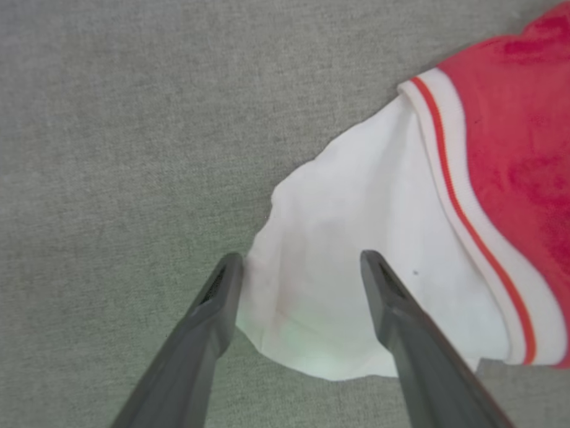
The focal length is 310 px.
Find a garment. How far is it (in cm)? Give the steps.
Pixel: (551, 115)
Edges: (467, 49), (473, 357)
Size in pixels = √((473 − 467)² + (357 − 49)²) = 308 px
Physical size ≈ 13.3 cm
Distance = focal length × physical size ÷ size in pixels = 310 × 13.3 ÷ 308 = 13.4 cm
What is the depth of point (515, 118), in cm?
13.0
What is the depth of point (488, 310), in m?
0.126
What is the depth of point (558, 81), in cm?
13.1
